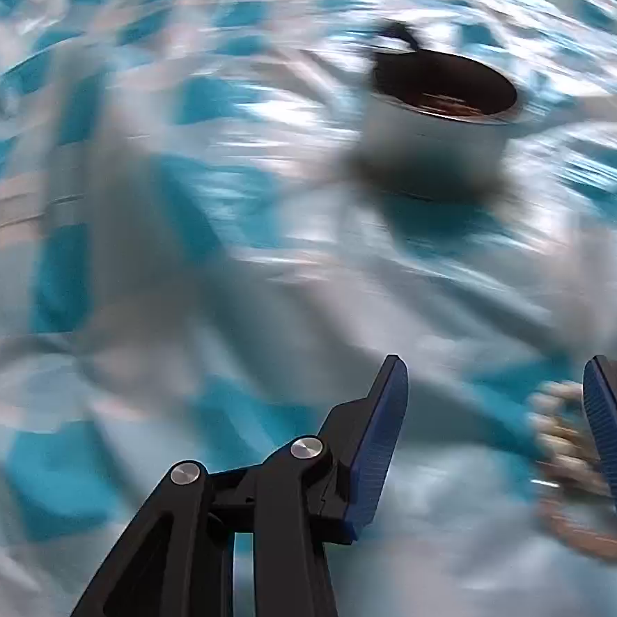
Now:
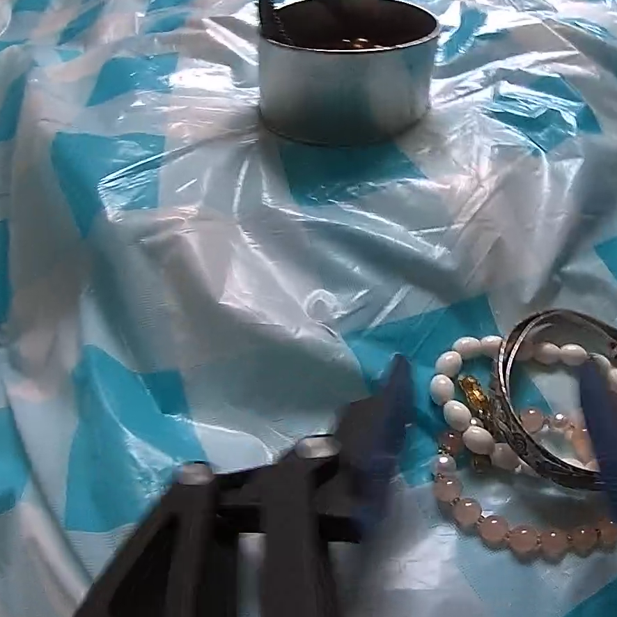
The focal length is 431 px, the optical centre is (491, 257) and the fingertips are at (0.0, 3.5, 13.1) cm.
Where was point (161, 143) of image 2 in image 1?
[265, 179]
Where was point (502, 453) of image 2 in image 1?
[589, 479]
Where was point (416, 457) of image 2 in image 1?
[515, 481]
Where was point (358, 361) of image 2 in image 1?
[475, 402]
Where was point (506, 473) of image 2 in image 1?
[591, 495]
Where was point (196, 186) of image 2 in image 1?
[312, 229]
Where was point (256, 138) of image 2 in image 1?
[358, 185]
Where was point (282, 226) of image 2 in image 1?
[401, 277]
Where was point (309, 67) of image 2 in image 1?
[413, 126]
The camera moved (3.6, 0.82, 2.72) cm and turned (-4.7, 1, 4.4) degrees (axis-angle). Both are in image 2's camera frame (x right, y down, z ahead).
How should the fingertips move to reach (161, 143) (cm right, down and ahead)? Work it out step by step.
Same point in image 1: (265, 179)
Lens distortion: too large to triangulate
Depth ≈ 13.8 cm
Right of the camera ≈ -14.1 cm
Down from the camera ≈ -4.9 cm
From the fingertips = (right, down, depth) - fingertips = (-14.1, -4.9, 13.8) - (0.0, 3.5, 13.1) = (-14.1, -8.4, 0.7) cm
Between the fingers? no
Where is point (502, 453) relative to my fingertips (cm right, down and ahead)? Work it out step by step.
Same point in image 1: (589, 479)
Lens distortion: too large to triangulate
Depth ≈ 12.0 cm
Right of the camera ≈ 0.3 cm
Down from the camera ≈ 5.9 cm
From the fingertips = (right, down, depth) - fingertips = (0.3, 5.9, 12.0) - (0.0, 3.5, 13.1) = (0.3, 2.4, -1.1) cm
Between the fingers? no
